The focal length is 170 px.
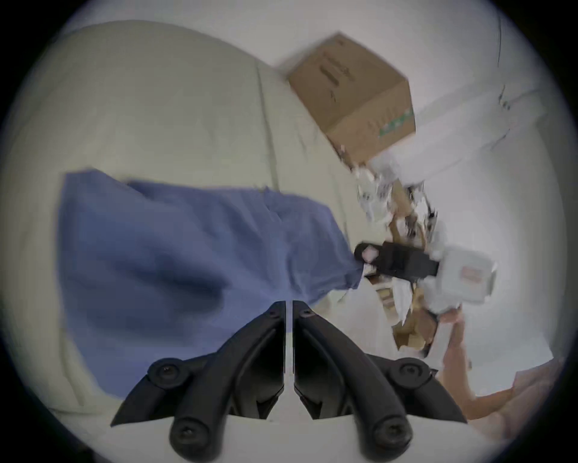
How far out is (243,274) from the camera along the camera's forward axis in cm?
17.7

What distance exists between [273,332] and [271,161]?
0.352 m

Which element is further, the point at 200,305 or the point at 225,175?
the point at 225,175

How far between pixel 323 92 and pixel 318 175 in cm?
62.2

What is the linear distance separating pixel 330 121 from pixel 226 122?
2.073 ft

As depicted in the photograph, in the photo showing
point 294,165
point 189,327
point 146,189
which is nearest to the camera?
point 189,327

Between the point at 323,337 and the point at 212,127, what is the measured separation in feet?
1.127

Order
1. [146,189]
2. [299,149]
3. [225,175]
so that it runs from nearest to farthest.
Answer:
[146,189]
[225,175]
[299,149]

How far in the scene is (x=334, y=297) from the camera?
33.9cm

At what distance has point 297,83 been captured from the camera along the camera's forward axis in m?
0.832

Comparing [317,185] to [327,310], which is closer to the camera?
[327,310]

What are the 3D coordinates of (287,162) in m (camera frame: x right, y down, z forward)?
(-0.005, -0.178, 0.413)

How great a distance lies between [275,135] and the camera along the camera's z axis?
42.9 cm

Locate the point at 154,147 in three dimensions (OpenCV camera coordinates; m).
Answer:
(-0.179, -0.113, 0.164)

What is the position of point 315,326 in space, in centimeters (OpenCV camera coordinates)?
(1.2, 4.5, 7.3)

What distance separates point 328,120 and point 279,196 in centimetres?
67.7

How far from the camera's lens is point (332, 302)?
12.87 inches

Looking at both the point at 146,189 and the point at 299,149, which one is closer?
the point at 146,189

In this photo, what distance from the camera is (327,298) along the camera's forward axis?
0.320 m

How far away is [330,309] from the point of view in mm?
312

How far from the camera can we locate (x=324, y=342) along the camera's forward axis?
0.061 meters

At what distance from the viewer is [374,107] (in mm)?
576

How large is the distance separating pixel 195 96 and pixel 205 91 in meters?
0.052
